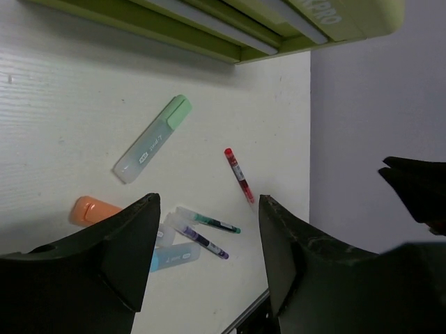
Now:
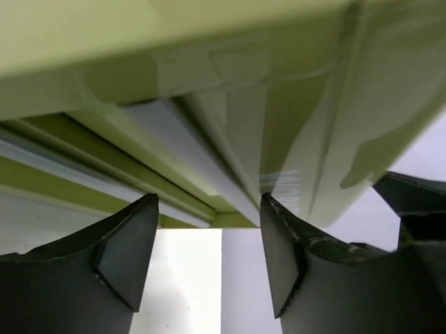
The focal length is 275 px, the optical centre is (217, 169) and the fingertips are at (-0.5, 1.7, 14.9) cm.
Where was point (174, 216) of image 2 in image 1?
[250, 45]
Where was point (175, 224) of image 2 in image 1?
[252, 54]
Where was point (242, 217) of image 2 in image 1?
[306, 39]
